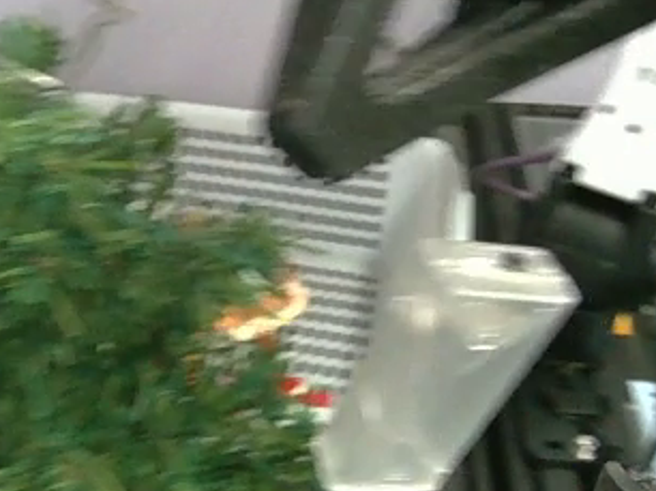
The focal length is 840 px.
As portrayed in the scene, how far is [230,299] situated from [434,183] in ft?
1.221

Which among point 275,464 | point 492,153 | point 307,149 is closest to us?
point 307,149

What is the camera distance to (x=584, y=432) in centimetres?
55.3

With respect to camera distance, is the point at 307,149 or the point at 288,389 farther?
the point at 288,389

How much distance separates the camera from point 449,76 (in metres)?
0.147

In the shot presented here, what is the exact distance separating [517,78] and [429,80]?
0.057 ft

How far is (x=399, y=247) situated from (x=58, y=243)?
453 mm

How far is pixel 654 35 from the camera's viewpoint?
0.483m

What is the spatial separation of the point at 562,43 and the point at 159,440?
0.160m

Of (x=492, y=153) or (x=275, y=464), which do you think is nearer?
(x=275, y=464)

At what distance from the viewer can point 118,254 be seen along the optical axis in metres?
0.201

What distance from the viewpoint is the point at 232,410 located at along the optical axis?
251 mm

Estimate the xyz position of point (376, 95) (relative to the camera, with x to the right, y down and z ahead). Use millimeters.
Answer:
(8, -25, 142)

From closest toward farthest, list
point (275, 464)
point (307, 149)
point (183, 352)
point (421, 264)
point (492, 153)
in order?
point (307, 149) < point (421, 264) < point (183, 352) < point (275, 464) < point (492, 153)

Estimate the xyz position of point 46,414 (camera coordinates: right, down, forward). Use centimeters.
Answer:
(-7.2, 4.3, 20.8)

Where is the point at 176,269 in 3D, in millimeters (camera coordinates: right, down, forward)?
(-44, 7, 241)

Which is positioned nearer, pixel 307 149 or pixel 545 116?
pixel 307 149

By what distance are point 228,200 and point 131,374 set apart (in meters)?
0.400

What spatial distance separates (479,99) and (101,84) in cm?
74.1

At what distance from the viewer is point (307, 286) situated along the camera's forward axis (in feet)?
2.091

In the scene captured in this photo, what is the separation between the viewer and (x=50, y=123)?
0.587 feet

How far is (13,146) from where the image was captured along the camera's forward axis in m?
0.166

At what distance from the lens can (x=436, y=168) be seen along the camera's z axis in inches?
23.79
